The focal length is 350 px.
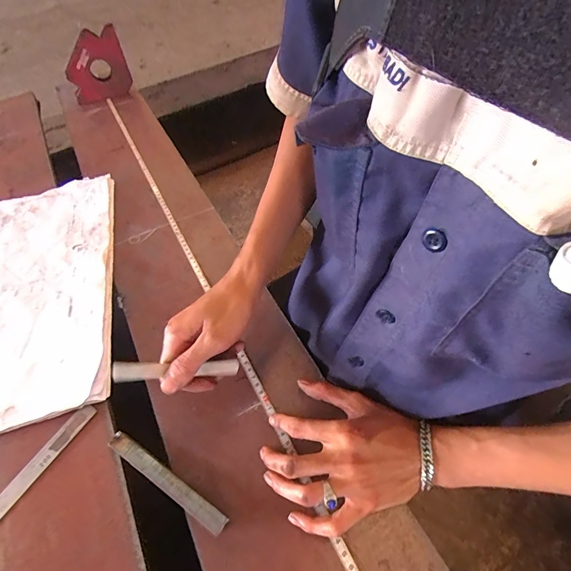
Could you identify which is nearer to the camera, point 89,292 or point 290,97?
point 290,97

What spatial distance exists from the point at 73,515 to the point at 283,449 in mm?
204

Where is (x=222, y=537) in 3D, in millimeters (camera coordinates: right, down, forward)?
(-55, 218, 303)

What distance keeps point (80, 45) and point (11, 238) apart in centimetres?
49.3

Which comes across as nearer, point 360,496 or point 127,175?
point 360,496

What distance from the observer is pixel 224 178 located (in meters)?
2.035

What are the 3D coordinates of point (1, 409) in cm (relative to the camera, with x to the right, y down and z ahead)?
(-30.8, 13.5, 38.1)

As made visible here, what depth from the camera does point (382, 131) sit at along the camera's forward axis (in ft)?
0.579

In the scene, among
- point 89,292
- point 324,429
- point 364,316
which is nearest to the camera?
point 364,316

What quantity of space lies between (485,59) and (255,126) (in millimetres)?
2208

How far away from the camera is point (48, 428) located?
369 millimetres

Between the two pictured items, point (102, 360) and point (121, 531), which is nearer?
point (121, 531)

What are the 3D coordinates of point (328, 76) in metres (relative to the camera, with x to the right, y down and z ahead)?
(0.028, -0.134, 0.225)

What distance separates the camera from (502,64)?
13.1 centimetres

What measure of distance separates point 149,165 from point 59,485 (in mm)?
531

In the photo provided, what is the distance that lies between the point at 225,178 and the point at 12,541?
192.8cm

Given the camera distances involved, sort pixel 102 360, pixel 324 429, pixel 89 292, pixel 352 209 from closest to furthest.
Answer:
pixel 352 209
pixel 324 429
pixel 102 360
pixel 89 292

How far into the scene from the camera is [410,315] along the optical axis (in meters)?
0.245

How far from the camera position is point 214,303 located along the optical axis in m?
0.325

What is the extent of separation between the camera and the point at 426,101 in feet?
0.522

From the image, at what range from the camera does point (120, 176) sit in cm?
64.0

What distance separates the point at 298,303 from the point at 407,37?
302 mm

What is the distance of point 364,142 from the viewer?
18.5cm
